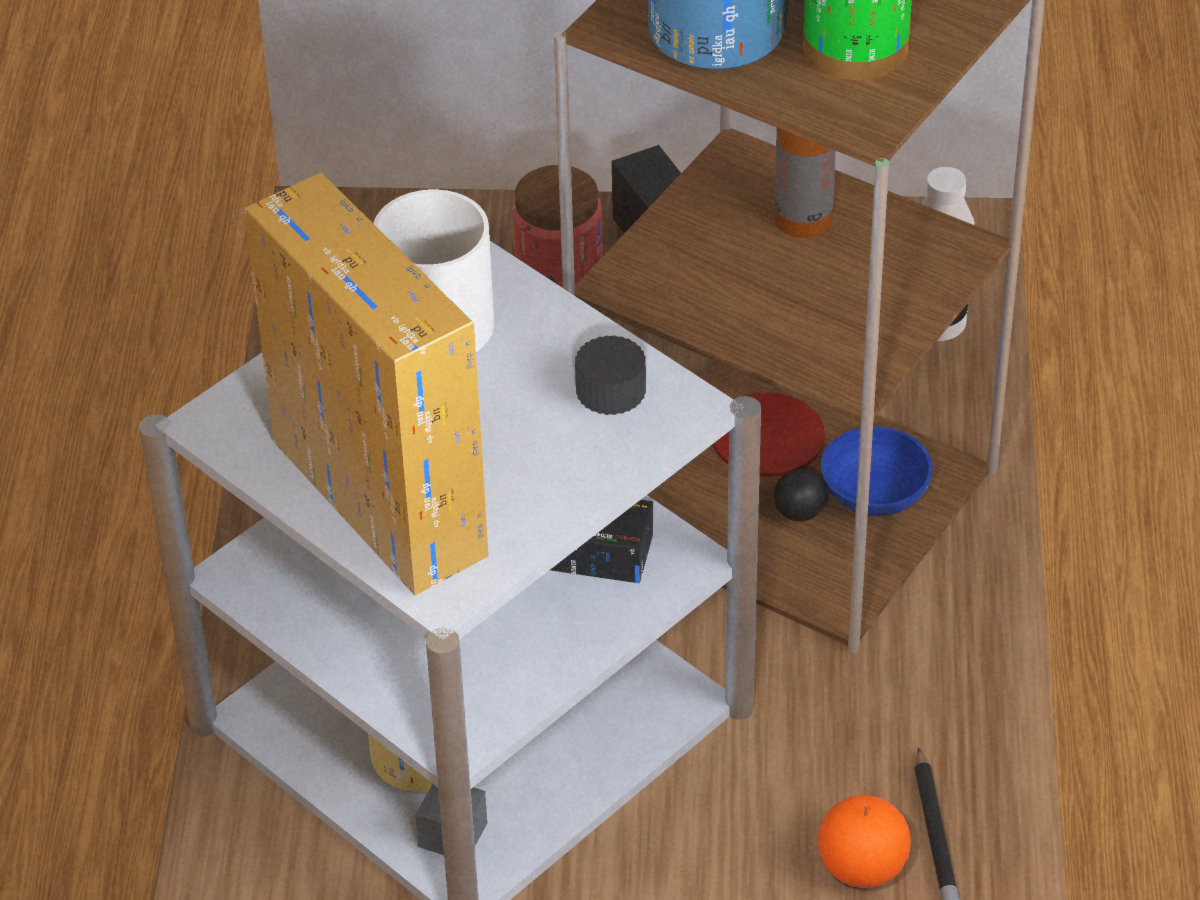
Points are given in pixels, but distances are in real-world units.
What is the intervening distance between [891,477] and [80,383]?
4.684ft

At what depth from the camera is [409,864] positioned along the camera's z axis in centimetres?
225.1

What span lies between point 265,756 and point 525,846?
0.204 meters

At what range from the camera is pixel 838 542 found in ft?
8.074

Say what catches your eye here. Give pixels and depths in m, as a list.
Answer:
- marker [935,829]: 2.263 m
- bowl [889,470]: 2.506 m

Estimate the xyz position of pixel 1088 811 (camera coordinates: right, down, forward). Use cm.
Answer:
(48.4, 35.8, 322.7)

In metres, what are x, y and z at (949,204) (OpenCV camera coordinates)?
(0.271, -0.191, 2.527)

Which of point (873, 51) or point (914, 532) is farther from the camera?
point (914, 532)

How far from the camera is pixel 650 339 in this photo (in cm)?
262.7

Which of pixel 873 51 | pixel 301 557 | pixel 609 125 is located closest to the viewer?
pixel 873 51

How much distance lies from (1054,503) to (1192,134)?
0.649m

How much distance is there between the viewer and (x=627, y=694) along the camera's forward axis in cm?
235.4

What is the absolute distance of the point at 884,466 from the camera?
2508mm

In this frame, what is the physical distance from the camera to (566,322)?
219.5cm

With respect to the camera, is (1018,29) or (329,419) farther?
(1018,29)

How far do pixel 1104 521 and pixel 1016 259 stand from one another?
1.188m

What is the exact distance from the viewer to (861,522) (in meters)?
2.291

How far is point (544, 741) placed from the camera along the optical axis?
2325 mm
